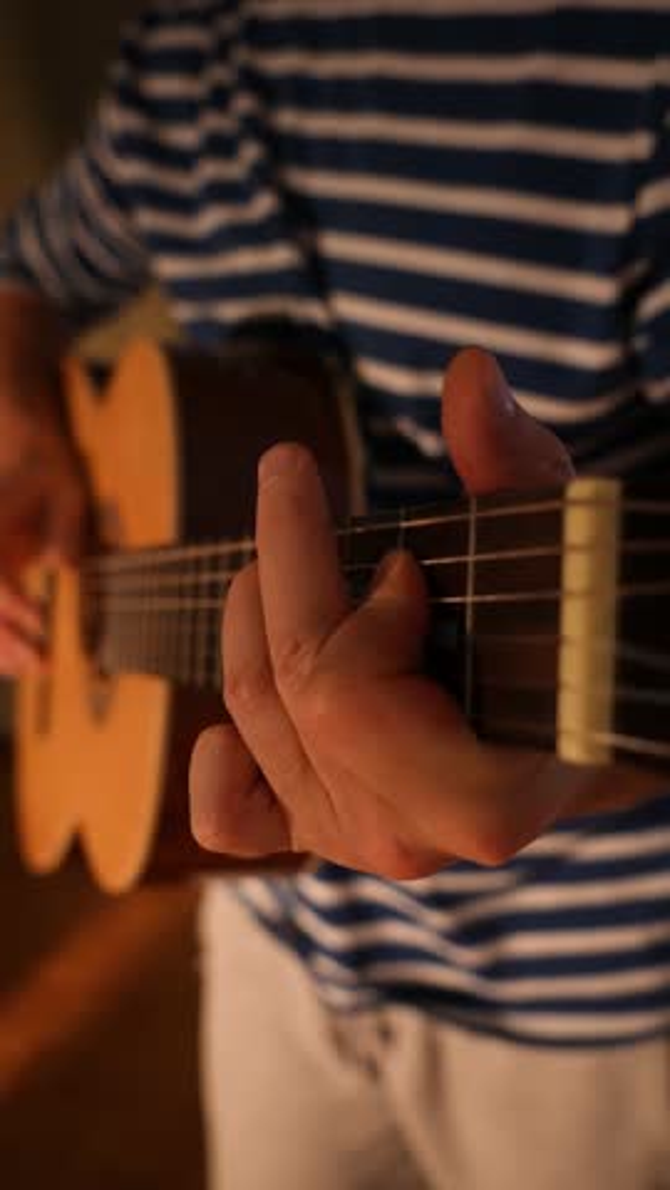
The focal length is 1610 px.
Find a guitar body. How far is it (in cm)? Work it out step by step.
Location: (152, 499)
Endpoints: (53, 866), (232, 350)
Apparent size = √((232 - 53)² + (866 - 350)²) = 546 px
Physical size ≈ 32.0 cm
Distance = focal length · physical size / apparent size = 1610 · 32.0 / 546 = 94.4 cm
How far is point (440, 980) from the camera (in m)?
0.942
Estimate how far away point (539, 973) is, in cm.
89.4
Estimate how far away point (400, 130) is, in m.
0.792
